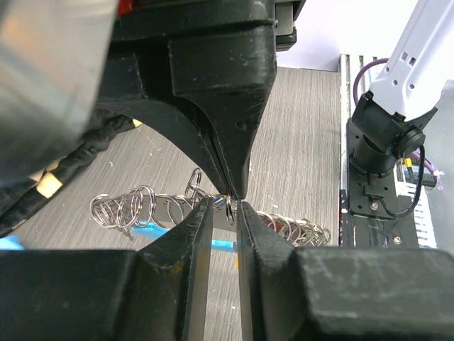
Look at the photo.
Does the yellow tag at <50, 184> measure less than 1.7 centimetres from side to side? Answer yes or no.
no

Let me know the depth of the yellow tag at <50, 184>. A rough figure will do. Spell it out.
forty-five centimetres

